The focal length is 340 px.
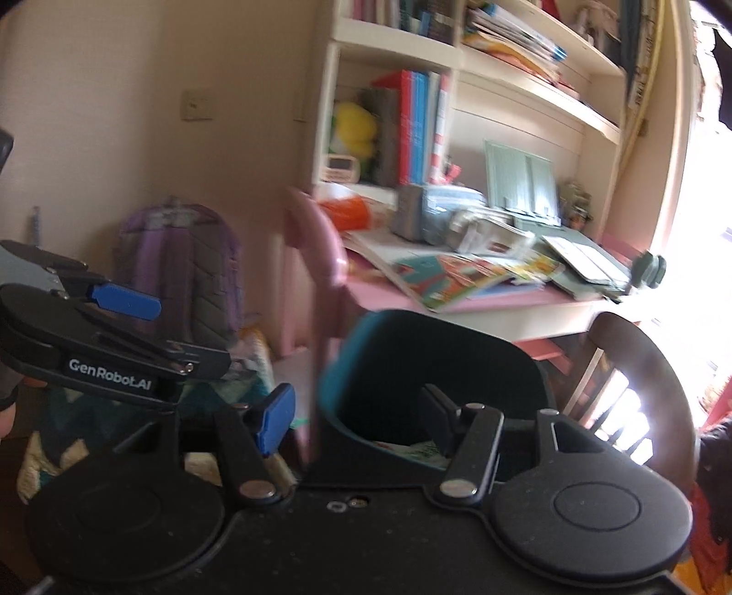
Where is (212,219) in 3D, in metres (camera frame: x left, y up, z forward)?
(0.366, 0.232, 0.774)

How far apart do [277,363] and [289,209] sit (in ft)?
1.546

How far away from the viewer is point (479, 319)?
20.36 inches

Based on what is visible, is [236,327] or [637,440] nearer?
[637,440]

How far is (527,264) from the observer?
62.3 cm

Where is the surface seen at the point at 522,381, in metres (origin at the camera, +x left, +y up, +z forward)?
(-0.199, -0.085, 0.377)

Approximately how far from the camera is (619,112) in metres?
0.836

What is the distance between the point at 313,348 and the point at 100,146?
2.617 ft

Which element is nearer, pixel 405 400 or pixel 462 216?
pixel 405 400

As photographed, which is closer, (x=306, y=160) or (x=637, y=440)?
(x=637, y=440)

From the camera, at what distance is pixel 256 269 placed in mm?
953

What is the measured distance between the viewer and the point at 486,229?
555 millimetres

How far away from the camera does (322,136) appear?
64.8cm

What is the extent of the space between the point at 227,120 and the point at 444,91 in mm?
541

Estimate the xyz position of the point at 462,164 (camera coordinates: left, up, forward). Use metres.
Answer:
(-0.315, 0.450, 0.936)

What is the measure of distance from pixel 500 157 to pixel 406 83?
0.412 m

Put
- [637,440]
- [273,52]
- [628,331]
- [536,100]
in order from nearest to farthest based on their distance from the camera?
1. [637,440]
2. [628,331]
3. [273,52]
4. [536,100]

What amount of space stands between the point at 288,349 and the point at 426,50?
905 mm

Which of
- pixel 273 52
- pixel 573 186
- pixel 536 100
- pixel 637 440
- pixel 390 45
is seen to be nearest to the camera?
pixel 637 440

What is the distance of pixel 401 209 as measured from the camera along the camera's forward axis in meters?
0.604

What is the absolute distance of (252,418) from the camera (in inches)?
3.65

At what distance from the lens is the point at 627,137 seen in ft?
2.847

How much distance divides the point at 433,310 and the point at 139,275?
679mm
